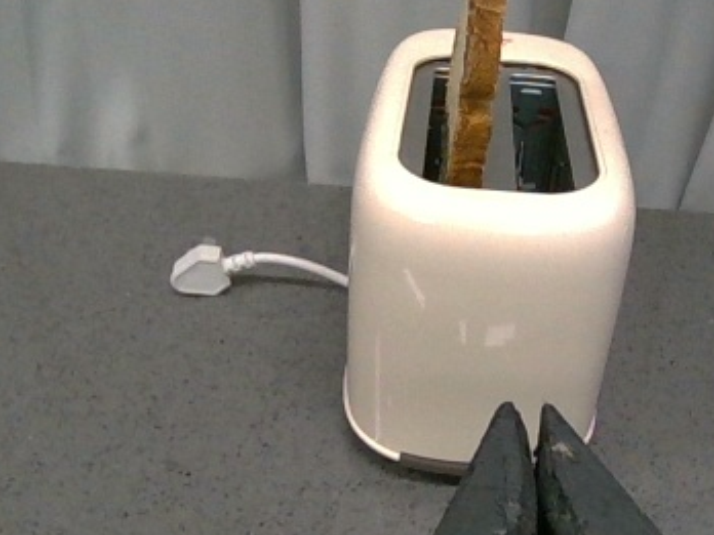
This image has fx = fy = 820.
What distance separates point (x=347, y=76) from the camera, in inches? approx. 25.0 inches
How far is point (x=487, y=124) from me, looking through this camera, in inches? approx. 13.4 inches
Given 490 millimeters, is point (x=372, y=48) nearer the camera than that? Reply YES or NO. NO
